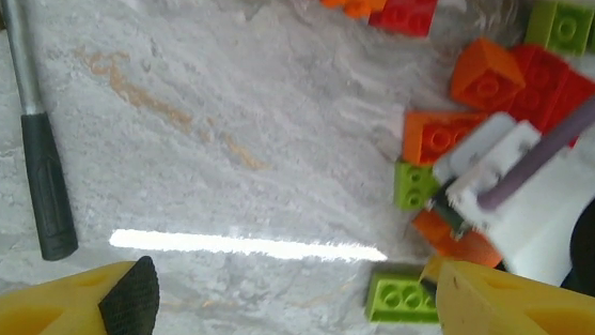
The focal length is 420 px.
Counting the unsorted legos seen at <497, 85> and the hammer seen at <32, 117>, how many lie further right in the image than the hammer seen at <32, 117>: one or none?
one
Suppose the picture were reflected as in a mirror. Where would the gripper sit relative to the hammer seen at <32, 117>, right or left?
left
